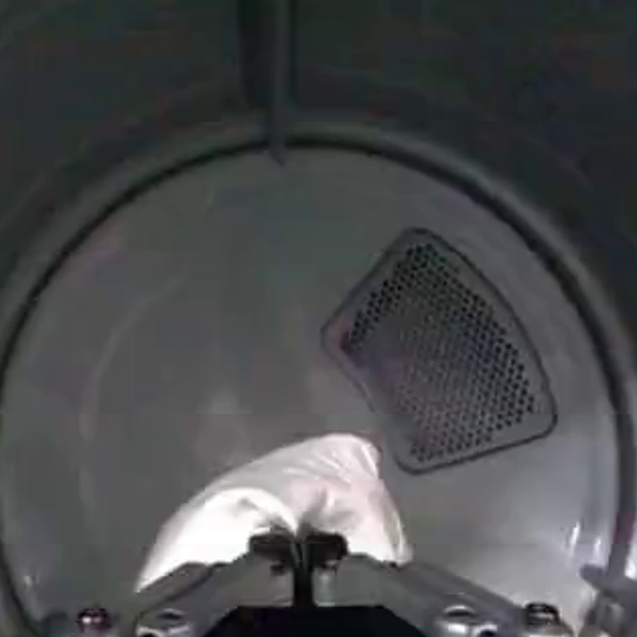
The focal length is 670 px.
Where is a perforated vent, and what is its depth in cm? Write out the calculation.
Pixel: (441, 349)
Endpoints: (378, 261), (494, 450)
Apparent span = √((494 − 378)² + (450 − 261)²) = 222 px
Real span ≈ 22.1 cm
Depth = focal length × real span / apparent span = 670 × 22.1 / 222 = 66.7 cm
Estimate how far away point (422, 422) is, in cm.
67.6
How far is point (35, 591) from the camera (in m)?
0.665
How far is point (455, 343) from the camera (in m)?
0.679
